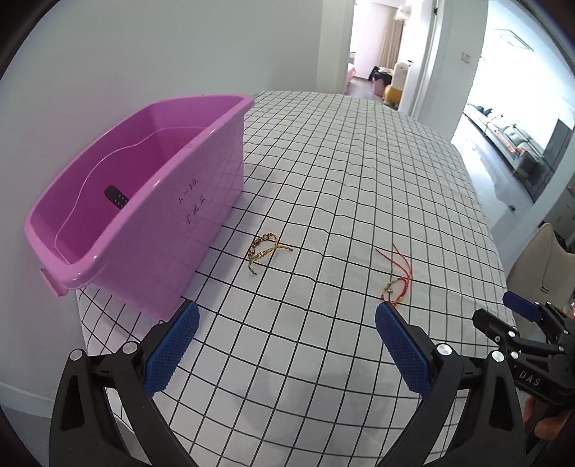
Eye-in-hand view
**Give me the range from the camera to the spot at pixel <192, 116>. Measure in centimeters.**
around 33.5 centimeters

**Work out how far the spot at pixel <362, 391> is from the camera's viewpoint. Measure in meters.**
around 0.218 meters

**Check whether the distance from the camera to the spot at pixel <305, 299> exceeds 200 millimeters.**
yes

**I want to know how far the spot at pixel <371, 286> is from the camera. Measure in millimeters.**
around 307 millimeters

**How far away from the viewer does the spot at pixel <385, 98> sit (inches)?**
around 118.4 inches

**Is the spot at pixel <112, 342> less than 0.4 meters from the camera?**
yes

